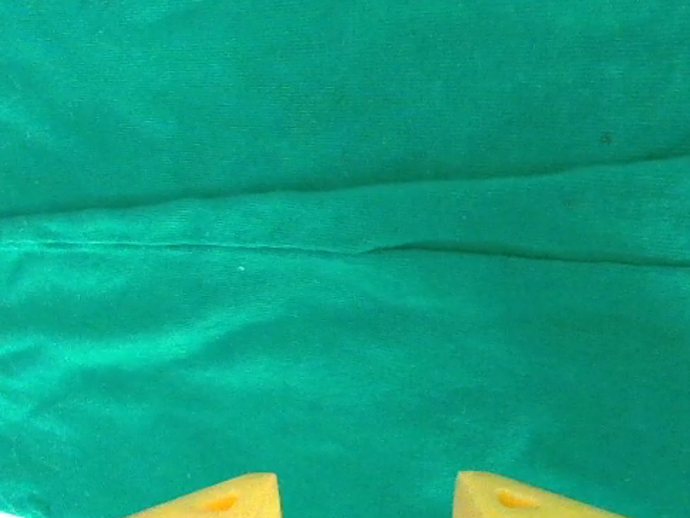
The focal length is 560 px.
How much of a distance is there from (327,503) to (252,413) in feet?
0.109

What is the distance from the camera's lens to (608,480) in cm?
11.7

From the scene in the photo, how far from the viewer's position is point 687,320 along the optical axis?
0.340 ft

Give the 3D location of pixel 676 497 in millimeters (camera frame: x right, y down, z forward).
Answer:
(69, 49, 111)

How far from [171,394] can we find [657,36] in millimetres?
156

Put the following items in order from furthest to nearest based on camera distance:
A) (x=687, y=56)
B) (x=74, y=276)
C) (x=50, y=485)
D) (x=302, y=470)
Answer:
1. (x=50, y=485)
2. (x=74, y=276)
3. (x=302, y=470)
4. (x=687, y=56)

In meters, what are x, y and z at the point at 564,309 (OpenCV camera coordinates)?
(0.045, 0.010, 0.114)

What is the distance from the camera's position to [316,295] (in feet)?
0.462

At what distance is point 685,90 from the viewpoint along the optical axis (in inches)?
3.81

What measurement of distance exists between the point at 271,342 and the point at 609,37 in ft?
0.343

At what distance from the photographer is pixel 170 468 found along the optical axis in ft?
0.597

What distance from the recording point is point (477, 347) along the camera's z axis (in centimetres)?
12.4

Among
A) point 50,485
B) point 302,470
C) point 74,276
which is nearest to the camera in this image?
point 302,470

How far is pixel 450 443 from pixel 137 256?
10.4cm

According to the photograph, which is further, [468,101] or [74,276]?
[74,276]

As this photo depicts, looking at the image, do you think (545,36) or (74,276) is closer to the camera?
(545,36)

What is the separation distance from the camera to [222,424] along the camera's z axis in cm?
16.6

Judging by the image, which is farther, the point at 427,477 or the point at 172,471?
the point at 172,471

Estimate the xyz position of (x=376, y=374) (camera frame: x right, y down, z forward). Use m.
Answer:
(0.008, 0.029, 0.138)

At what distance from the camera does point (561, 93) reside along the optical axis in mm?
106

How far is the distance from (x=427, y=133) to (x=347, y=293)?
0.042 m

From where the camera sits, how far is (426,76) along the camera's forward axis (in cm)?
11.7

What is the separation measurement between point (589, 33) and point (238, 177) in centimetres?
8.5
